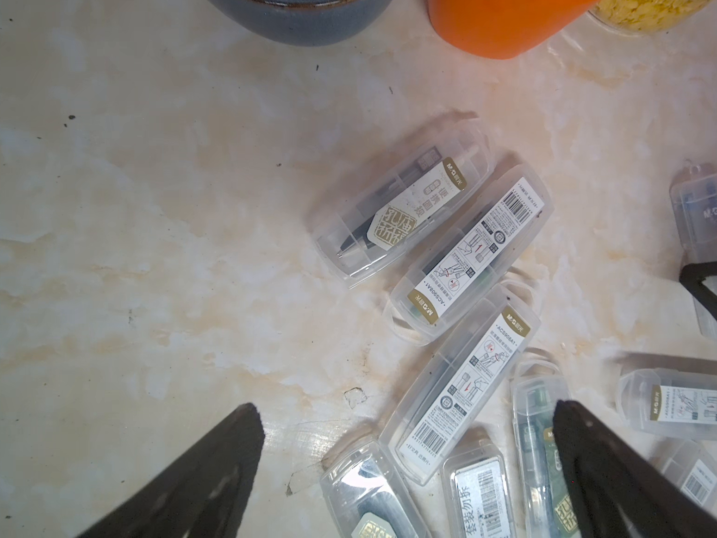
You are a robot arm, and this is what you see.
From the camera's point of view, which way should the gripper move to reach the orange cup at (495, 20), left or right?
Right.
If this image is rotated 90 degrees counterclockwise, would the barcode label at (485, 521) end up above or below the gripper?
Above.
Should someone behind the camera, looking the same way, grab the barcode label at (485, 521) with their right or left hand if they want to reach across their body?
Left.
Trimming the picture strip by strip from its top, does the barcode label at (485, 521) survive longer than the orange cup at (495, 20)?
Yes.
